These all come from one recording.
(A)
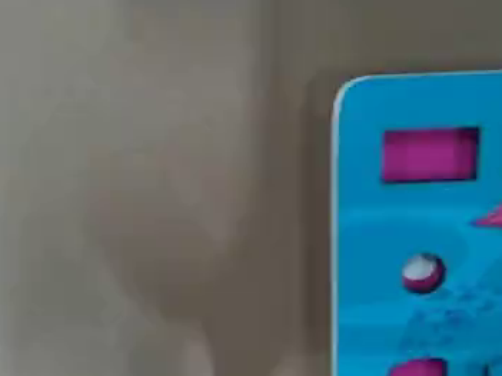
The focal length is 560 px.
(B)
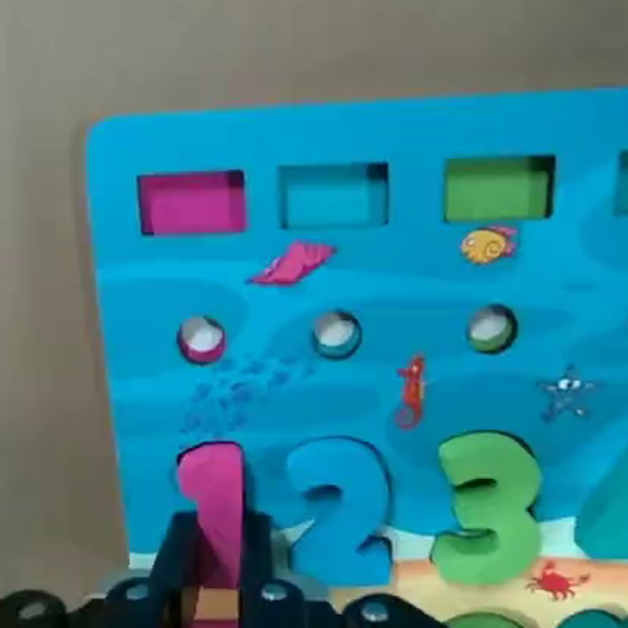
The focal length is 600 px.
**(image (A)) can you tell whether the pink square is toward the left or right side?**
right

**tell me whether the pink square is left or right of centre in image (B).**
left

